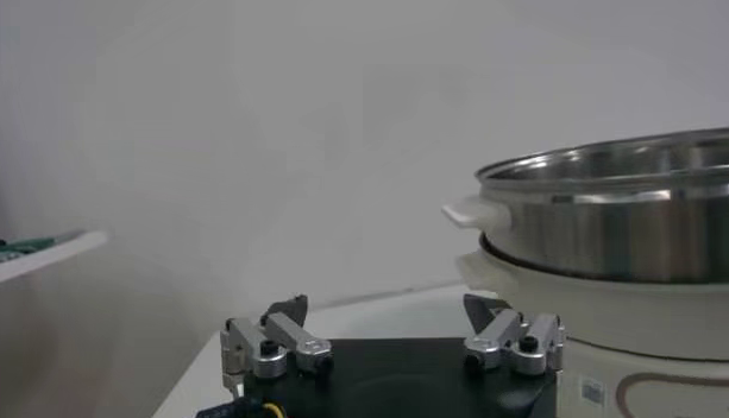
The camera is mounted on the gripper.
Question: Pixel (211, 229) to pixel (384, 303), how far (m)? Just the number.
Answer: 0.322

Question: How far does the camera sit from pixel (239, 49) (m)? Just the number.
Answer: 0.623

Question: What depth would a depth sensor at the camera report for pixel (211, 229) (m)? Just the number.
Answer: 0.670

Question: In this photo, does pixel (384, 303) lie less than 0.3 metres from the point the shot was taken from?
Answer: no

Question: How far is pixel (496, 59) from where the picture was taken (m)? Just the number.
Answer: 0.638

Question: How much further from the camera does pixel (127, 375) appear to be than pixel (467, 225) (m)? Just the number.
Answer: 0.355

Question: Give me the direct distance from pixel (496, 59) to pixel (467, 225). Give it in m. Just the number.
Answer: 0.407

